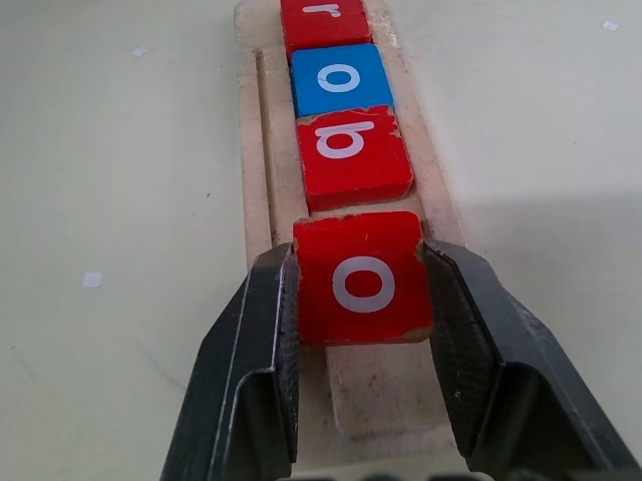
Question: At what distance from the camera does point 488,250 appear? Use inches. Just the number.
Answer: 4.3

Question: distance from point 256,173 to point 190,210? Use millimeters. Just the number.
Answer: 23

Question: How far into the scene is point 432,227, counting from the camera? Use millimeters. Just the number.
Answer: 107

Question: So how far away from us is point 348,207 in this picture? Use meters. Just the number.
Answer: 0.112

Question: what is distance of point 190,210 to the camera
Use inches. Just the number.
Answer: 4.7

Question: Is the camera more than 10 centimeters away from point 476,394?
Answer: no

